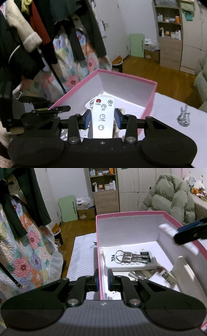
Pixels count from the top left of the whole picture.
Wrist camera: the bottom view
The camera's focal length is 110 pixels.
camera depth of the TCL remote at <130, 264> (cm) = 21.9
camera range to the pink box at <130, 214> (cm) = 25.4
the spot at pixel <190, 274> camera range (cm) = 15.4
